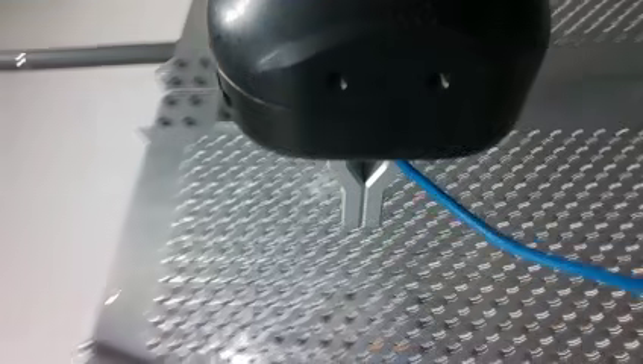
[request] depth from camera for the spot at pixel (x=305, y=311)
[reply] It's about 15.6 inches away.
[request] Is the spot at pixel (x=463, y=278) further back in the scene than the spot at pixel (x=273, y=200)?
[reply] nope
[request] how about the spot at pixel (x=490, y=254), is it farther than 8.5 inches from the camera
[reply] yep
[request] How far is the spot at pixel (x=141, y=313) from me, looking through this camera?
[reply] Approximately 16.4 inches.
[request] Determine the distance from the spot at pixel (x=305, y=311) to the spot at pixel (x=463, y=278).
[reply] 5.4 inches or so.
